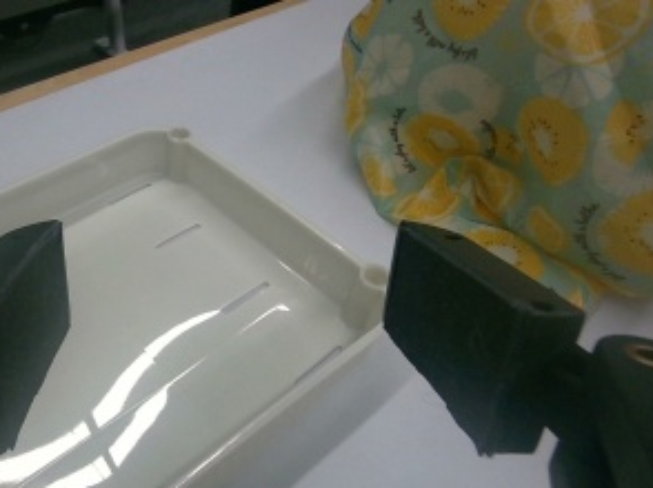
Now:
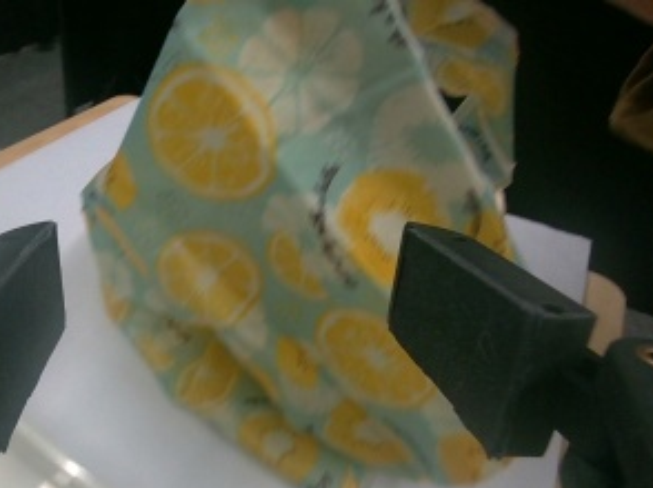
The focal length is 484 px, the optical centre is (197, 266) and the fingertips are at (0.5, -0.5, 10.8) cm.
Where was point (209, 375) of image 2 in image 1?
[430, 200]
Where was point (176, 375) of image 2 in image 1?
[395, 201]
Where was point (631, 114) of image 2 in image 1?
out of view
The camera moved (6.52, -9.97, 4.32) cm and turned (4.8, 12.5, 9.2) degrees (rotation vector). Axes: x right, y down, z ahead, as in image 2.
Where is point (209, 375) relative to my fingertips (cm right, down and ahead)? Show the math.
Same point in image 1: (430, 200)
Lens distortion: small
Corrected for the turn = (430, 200) rotated by (-4.8, -12.5, -9.2) degrees = (300, 219)
Shift in y = 219 − 375 = -156 px
Pixels from centre = 219 − 266 = -47 px
Depth = (focal length × move down − pixels from centre × move ahead) ÷ shift = (484 × (-9.97) − (-47) × 4.32) ÷ (-156) = (-4825.48 − (-203.04)) ÷ (-156) = -4622.44 ÷ (-156) = 29.6 cm
Right of the camera = (x − centre x) × depth ÷ focal length = (209 − 197) × 29.6 ÷ 484 = 0.7 cm
Down from the camera = (y − centre y) × depth ÷ focal length = (375 − 266) × 29.6 ÷ 484 = 6.7 cm
From the fingertips = (right, down, depth) − fingertips = (0.7, 6.7, 29.6) − (0.5, -0.5, 10.8) = (0.2, 7.2, 18.8) cm
If I closed now, would that point be between the fingertips? no
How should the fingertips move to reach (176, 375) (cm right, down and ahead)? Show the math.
Same point in image 1: (395, 201)
Lens distortion: small
Corrected for the turn = (395, 201) rotated by (-4.8, -12.5, -9.2) degrees = (271, 224)
Shift in y = 224 − 375 = -151 px
Pixels from centre = 224 − 266 = -42 px
Depth = (focal length × move down − pixels from centre × move ahead) ÷ shift = (484 × (-9.97) − (-42) × 4.32) ÷ (-151) = (-4825.48 − (-181.44)) ÷ (-151) = -4644.04 ÷ (-151) = 30.8 cm
Right of the camera = (x − centre x) × depth ÷ focal length = (176 − 197) × 30.8 ÷ 484 = -1.3 cm
Down from the camera = (y − centre y) × depth ÷ focal length = (375 − 266) × 30.8 ÷ 484 = 6.9 cm
From the fingertips = (right, down, depth) − fingertips = (-1.3, 6.9, 30.8) − (0.5, -0.5, 10.8) = (-1.8, 7.4, 20.0) cm
If I closed now, would that point be between the fingertips? no
